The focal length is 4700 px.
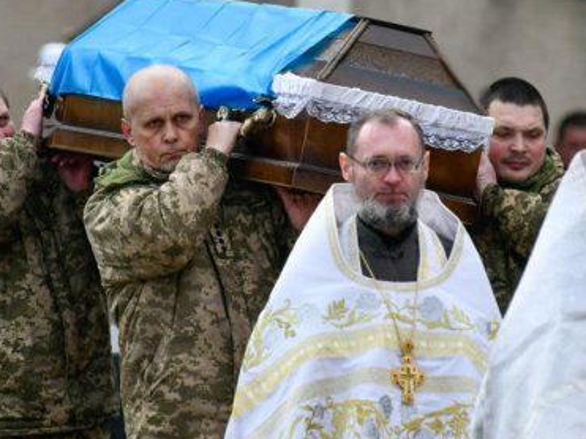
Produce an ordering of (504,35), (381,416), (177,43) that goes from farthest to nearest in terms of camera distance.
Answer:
1. (504,35)
2. (177,43)
3. (381,416)

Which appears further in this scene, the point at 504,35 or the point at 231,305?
the point at 504,35

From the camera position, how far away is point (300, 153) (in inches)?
579

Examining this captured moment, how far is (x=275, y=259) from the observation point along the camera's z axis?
15.4 m

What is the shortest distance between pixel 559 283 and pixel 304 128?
10.7 feet

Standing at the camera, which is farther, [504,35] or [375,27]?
[504,35]

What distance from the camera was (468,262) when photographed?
1375 centimetres

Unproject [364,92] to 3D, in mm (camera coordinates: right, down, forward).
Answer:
(223, -398, 14718)

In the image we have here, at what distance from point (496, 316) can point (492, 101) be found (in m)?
2.66

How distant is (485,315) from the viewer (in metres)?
13.7

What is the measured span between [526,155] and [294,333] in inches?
112

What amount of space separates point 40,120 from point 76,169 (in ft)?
1.18

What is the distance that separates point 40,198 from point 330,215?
315 cm

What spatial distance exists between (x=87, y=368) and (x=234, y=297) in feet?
5.66

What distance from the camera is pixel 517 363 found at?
11.5 m

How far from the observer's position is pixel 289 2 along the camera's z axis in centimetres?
2839

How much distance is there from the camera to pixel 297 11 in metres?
15.7

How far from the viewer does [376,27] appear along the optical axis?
15391 mm

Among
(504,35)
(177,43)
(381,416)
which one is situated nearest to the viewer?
(381,416)

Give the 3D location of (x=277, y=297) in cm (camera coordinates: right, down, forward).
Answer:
(-5, 22, 1346)

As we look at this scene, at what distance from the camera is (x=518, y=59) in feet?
104

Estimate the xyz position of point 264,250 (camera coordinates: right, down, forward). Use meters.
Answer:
(-0.09, 0.10, 15.34)
